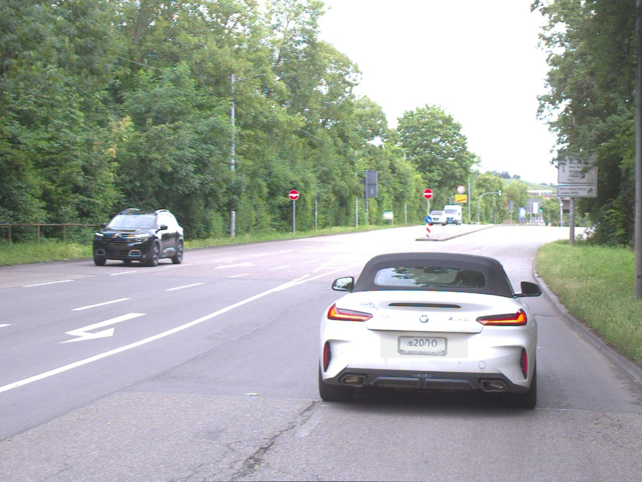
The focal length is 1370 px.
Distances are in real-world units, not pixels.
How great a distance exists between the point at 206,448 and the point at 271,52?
67542mm

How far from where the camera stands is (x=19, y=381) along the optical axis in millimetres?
13089

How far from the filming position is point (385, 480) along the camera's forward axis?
332 inches

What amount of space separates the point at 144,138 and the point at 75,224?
21.6ft

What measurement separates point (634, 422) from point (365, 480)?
3712 mm

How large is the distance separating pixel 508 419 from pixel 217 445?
281 cm

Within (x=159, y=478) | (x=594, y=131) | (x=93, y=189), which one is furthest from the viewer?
(x=594, y=131)

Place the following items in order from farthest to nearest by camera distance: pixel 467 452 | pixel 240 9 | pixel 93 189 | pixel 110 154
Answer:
pixel 240 9
pixel 110 154
pixel 93 189
pixel 467 452

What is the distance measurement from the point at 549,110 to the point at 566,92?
237cm

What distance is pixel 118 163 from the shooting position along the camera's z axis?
49425 mm

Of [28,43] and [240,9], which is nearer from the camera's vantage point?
[28,43]

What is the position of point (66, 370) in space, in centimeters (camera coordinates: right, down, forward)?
(-261, 132, 1406)

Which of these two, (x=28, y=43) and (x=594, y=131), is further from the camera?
(x=594, y=131)

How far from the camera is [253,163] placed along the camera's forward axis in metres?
71.1

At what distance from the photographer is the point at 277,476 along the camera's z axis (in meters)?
8.45

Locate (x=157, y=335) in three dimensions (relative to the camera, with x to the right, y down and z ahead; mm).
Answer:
(-2237, 1277, 18753)

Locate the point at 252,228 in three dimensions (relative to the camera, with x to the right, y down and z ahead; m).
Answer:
(-3.55, -0.66, 71.57)

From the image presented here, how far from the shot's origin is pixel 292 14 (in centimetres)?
7506

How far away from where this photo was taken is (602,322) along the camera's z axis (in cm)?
2087

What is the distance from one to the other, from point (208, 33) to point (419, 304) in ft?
175

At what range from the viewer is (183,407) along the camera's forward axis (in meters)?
11.5

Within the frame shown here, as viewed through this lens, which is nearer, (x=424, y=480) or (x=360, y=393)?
(x=424, y=480)

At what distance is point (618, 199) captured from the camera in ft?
229
